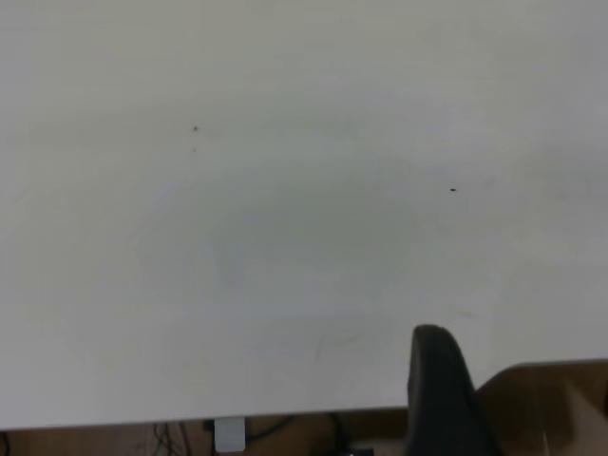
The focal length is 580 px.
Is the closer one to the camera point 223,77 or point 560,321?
point 560,321

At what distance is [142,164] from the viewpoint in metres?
0.466

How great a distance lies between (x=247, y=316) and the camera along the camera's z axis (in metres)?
0.422

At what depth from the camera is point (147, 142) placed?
1.550 feet

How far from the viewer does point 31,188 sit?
461 millimetres

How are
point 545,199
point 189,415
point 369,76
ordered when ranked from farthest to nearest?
point 369,76 > point 545,199 > point 189,415

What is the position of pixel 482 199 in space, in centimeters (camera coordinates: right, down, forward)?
(13.1, -2.8, 44.7)

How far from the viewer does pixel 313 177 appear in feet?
1.501

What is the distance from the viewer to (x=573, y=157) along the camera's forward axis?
0.456m

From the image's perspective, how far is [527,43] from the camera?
493 mm

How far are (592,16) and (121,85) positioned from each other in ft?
1.322

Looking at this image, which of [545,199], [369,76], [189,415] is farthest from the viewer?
[369,76]

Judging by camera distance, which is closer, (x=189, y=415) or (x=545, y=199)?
(x=189, y=415)

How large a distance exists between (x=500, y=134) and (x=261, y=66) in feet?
0.668

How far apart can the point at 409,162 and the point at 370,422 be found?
0.198 metres

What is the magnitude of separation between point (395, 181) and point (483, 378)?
0.158 meters

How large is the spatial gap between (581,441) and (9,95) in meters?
0.515

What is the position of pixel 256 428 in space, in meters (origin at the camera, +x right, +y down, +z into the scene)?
(-0.036, 0.132, 0.398)

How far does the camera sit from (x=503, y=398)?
0.399m

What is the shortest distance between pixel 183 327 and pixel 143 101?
0.640ft

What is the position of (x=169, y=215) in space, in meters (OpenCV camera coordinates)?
(-0.109, -0.015, 0.451)

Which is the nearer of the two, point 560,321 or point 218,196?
point 560,321

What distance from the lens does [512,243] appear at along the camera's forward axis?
43.4 cm
